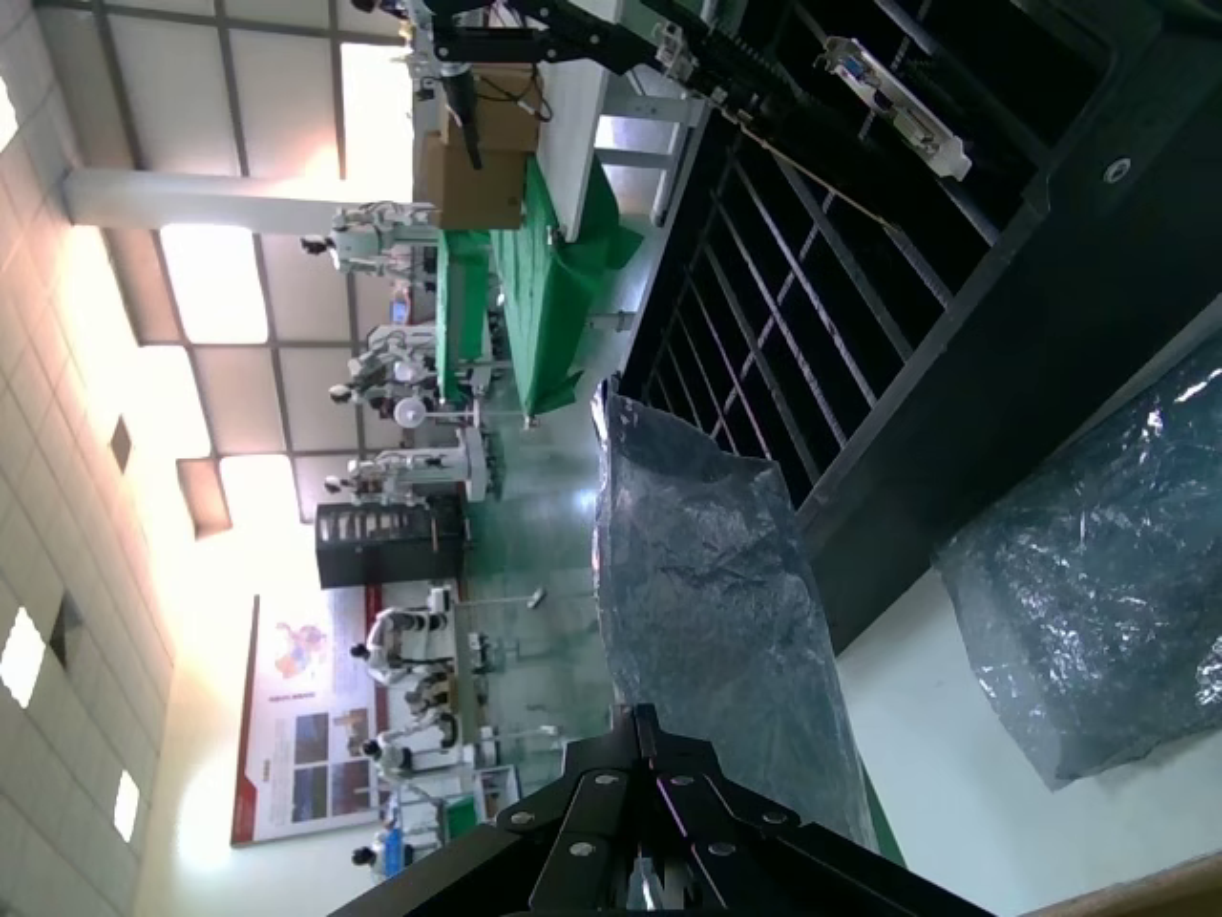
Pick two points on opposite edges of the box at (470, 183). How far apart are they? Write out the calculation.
Real size ≈ 27.3 cm
Opposite edges: (422, 178), (523, 189)
Apparent size = √((523 − 422)² + (189 − 178)²) = 102 px
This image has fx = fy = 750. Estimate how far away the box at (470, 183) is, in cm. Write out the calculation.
Depth = focal length × real size ÷ apparent size = 750 × 27.3 ÷ 102 = 200.7 cm
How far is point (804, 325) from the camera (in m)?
0.539
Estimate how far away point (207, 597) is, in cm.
815.1
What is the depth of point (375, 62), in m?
5.829
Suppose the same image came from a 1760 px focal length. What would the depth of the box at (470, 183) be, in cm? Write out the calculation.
Depth = focal length × real size ÷ apparent size = 1760 × 27.3 ÷ 102 = 471.1 cm
